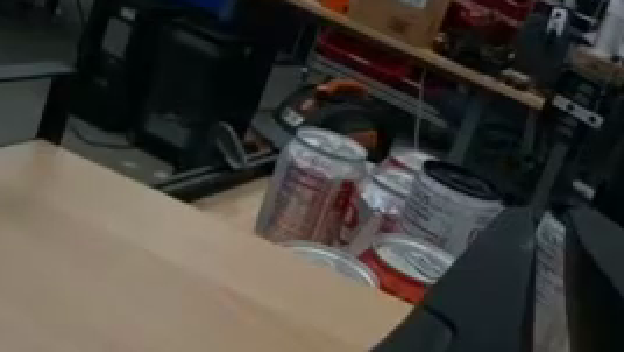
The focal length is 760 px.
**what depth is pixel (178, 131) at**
303.6 centimeters

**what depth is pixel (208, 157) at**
74.9 centimeters

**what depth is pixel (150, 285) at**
25.3 centimeters

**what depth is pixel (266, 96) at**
308.8 centimeters

